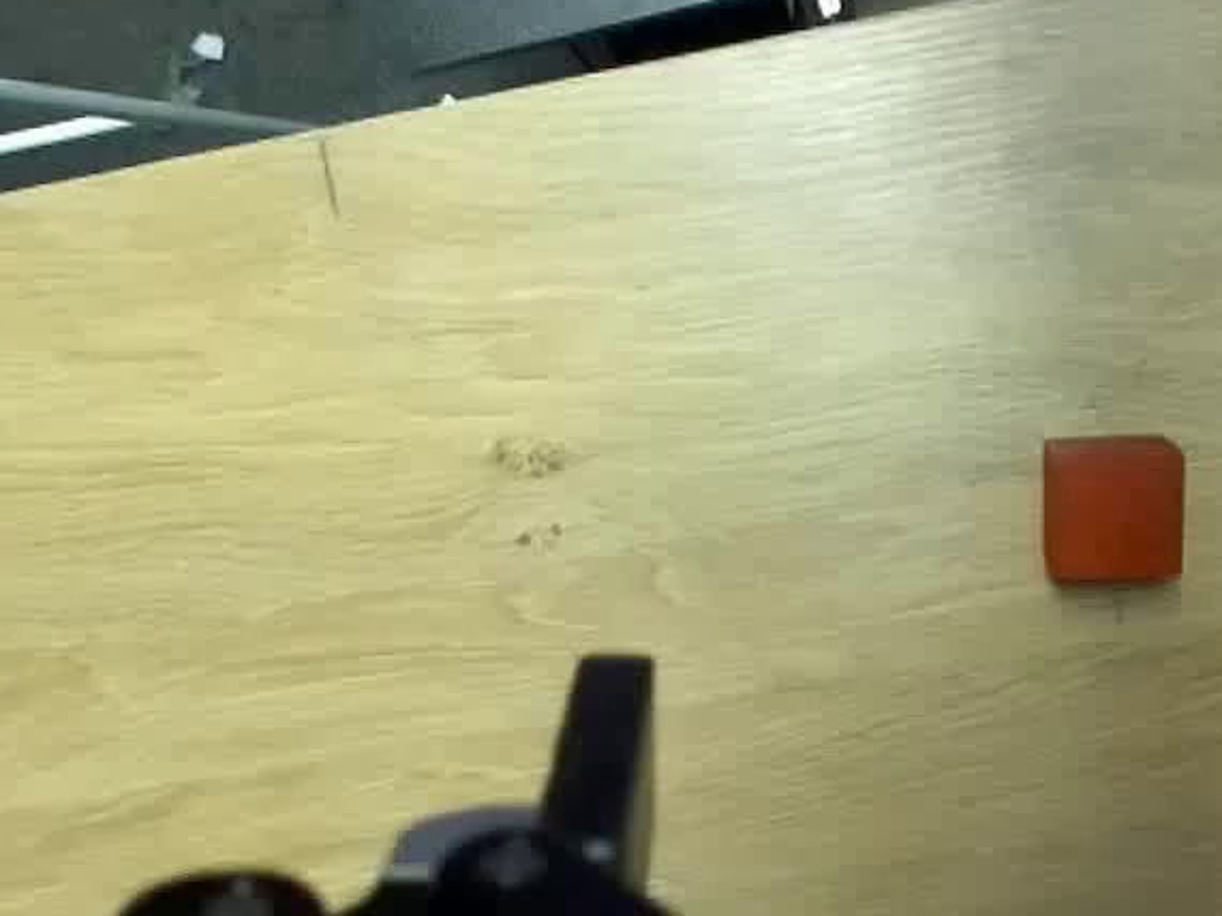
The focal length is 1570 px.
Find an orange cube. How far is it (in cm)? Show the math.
Pixel: (1111, 480)
Edge pixels: (1113, 437), (1113, 583)
Apparent size = 583 - 437 = 146 px
Real size ~ 4.8 cm
Depth = focal length * real size / apparent size = 1570 * 4.8 / 146 = 51.6 cm
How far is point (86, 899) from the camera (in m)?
0.576
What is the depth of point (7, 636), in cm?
55.6
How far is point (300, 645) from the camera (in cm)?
54.7
